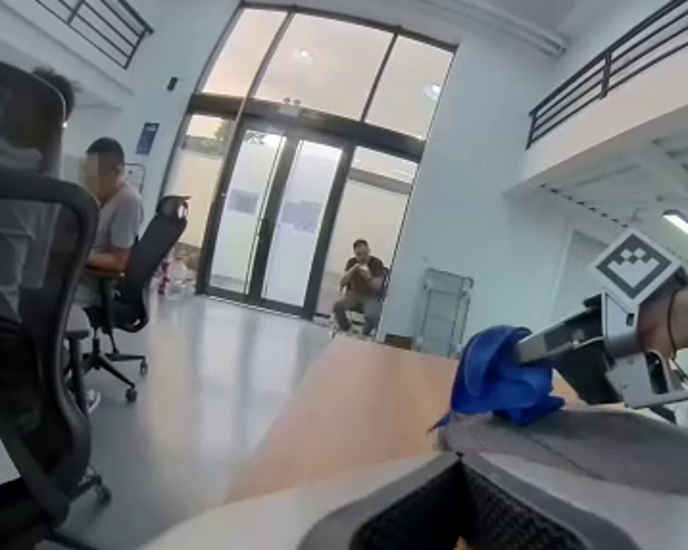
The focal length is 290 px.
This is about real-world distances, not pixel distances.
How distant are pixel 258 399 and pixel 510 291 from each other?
3.30m

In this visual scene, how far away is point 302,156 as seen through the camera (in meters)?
4.21

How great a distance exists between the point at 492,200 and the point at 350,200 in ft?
6.41

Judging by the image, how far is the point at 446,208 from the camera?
3.63 meters

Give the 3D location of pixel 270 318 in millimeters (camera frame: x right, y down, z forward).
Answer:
(-976, 547, 3961)

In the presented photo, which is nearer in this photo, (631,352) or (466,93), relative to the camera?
(631,352)

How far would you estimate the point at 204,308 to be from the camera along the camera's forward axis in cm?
374.8

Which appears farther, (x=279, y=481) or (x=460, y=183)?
(x=460, y=183)

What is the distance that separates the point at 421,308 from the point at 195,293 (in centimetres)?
320.6

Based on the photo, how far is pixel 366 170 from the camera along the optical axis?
13.427 ft

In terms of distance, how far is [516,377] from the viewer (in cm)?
25.5

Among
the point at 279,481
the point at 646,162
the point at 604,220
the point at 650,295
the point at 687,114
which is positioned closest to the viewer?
the point at 650,295

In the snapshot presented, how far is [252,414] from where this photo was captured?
1.72m

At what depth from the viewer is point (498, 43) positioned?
3470 mm

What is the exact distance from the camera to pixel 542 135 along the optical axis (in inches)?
110.66

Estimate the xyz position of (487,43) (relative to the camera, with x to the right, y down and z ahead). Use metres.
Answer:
(1.817, -3.640, 3.504)

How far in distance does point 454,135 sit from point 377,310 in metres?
2.56

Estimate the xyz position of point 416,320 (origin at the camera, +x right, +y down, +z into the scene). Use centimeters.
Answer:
(89.6, 57.7, 361.9)

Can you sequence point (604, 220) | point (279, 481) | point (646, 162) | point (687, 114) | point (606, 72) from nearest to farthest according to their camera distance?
point (279, 481) → point (687, 114) → point (646, 162) → point (606, 72) → point (604, 220)

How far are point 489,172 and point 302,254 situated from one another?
2.79 m

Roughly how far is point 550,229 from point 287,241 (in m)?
3.74

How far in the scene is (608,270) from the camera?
0.617ft
